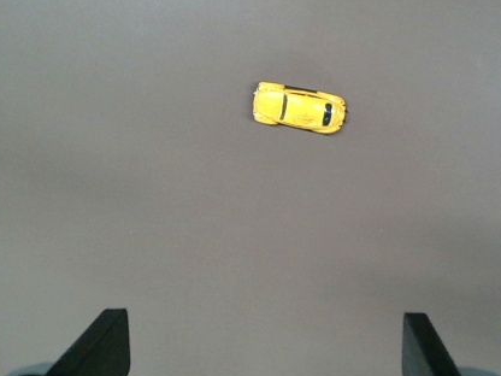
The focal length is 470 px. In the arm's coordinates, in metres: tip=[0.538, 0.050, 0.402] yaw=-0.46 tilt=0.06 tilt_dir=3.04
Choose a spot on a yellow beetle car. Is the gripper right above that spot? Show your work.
Yellow beetle car: at (298, 107)
Spot straight below the gripper: (308, 155)
Error right in the image ≈ -0.010 m
Error up in the image ≈ 0.059 m
Image right, in the arm's axes = (cos(yaw), sin(yaw)) = (cos(-0.46), sin(-0.46)) = (0.896, -0.444)
Image up, in the arm's axes = (-sin(yaw), cos(yaw)) = (0.444, 0.896)
Move = error right × image right + error up × image up = -0.010 × (0.896, -0.444) + 0.059 × (0.444, 0.896) = (0.017, 0.057) m
Goal = tip + move = (0.538, 0.050) + (0.017, 0.057) = (0.555, 0.107) m
Length of the move = √(0.017² + 0.057²) = 0.059 m
Lined up (within 0.02 m)? 0.059 ≥ 0.02, so no
